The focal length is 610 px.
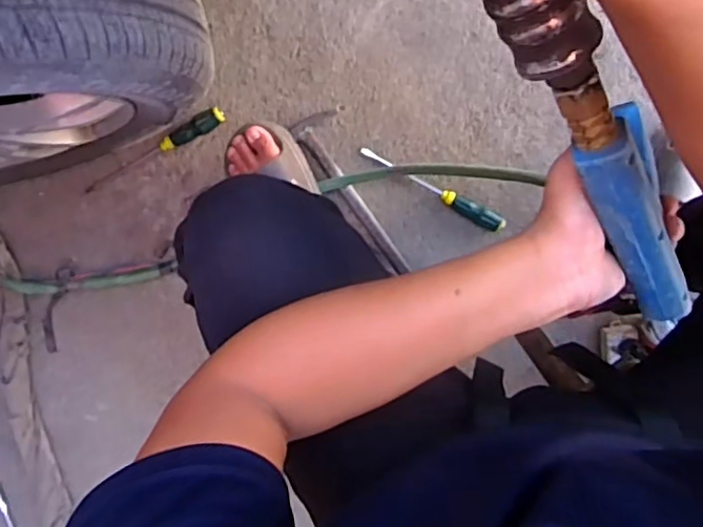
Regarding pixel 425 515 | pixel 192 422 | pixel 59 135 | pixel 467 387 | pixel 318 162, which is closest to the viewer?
pixel 425 515

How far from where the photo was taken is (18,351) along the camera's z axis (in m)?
0.977

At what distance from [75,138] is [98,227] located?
21.7 centimetres

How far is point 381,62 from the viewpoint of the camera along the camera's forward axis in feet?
3.051

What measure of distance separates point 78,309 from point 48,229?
0.440 ft

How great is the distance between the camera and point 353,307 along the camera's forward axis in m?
0.410

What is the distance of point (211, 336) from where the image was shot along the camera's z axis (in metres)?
0.485

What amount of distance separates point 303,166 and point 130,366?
423 millimetres

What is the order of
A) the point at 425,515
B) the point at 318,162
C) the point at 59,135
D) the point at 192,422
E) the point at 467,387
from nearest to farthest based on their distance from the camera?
the point at 425,515 < the point at 192,422 < the point at 467,387 < the point at 59,135 < the point at 318,162

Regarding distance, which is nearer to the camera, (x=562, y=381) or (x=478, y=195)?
(x=562, y=381)

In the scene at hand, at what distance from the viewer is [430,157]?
95.2 cm

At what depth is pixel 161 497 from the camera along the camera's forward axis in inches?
11.88

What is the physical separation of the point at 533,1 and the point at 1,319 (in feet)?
3.109

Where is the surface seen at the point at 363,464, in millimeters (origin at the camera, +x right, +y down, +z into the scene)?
(8, 133, 412)

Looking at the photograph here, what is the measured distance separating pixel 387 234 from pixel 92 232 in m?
0.468

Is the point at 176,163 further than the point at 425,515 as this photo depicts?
Yes

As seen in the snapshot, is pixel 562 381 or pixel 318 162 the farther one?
pixel 318 162

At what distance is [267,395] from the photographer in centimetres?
39.4

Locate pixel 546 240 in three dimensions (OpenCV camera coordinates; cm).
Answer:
(12.8, -1.5, 40.0)

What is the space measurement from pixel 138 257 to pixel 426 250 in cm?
46.1

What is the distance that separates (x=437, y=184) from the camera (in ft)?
3.137

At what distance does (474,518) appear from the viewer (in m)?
0.300

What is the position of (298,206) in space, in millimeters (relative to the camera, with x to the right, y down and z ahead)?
(-42, -46, 490)
